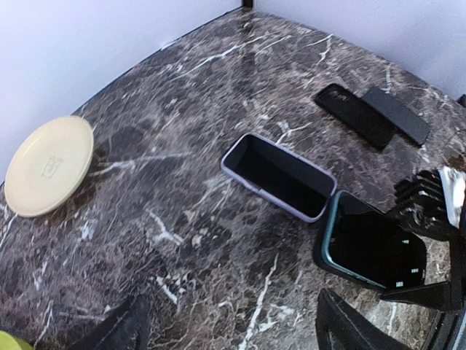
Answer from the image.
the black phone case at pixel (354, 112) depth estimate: 15.3 in
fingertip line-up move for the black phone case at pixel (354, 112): 8.6 in to the right, 1.2 in up
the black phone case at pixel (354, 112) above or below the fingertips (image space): above
